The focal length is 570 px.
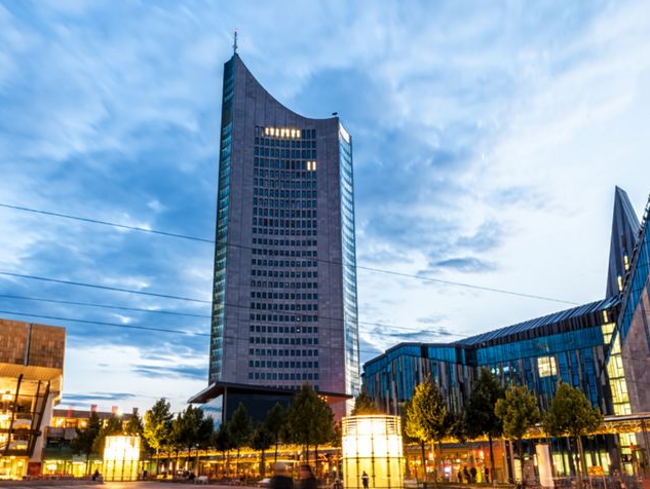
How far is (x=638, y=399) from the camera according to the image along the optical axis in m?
73.8

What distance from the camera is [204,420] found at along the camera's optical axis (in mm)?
76566

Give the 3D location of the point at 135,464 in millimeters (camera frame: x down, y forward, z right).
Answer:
(24627, 62506, -21267)

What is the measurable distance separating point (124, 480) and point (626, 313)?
223 feet

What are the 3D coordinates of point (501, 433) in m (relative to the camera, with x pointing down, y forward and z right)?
(16.64, 50.34, 15.53)

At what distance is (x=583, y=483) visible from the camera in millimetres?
50086

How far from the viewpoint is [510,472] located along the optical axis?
170ft

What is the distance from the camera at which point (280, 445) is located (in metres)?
71.6

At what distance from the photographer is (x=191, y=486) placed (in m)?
54.6

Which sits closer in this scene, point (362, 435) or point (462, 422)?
point (362, 435)

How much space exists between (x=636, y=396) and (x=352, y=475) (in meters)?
52.2

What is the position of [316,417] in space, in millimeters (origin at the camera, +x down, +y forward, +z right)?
(18287, 59787, -907)

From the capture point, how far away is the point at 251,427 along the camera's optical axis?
7664 centimetres

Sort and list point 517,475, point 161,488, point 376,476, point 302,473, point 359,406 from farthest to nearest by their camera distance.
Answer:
point 517,475 → point 359,406 → point 161,488 → point 376,476 → point 302,473

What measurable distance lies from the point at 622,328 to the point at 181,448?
6277 cm

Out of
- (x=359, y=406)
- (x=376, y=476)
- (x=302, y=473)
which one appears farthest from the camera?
(x=359, y=406)

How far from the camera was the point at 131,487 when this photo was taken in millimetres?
47417

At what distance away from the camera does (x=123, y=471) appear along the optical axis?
61558 mm

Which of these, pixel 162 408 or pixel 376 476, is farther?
pixel 162 408

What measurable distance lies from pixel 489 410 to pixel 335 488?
15.1m

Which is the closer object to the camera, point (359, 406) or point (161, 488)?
point (161, 488)

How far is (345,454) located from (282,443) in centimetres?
3009

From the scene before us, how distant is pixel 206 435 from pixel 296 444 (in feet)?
67.1
